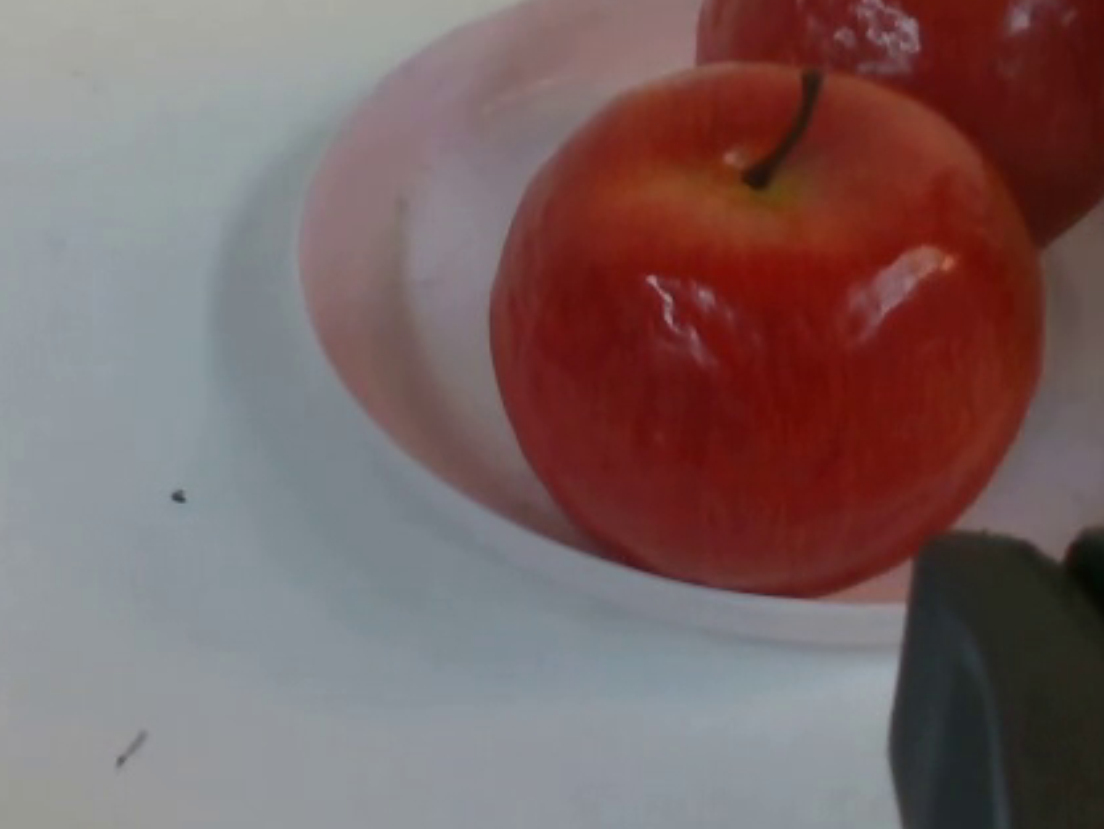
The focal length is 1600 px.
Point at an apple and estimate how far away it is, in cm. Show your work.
Location: (769, 284)
Edges: (494, 288), (1039, 369)
Size in the image = √((1039 − 494)² + (369 − 288)²) = 551 px
Real size ≈ 8.0 cm
Depth = focal length × real size / size in the image = 1600 × 8.0 / 551 = 23.2 cm
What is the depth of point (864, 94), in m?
0.238
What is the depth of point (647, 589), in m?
0.247
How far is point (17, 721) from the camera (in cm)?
25.2
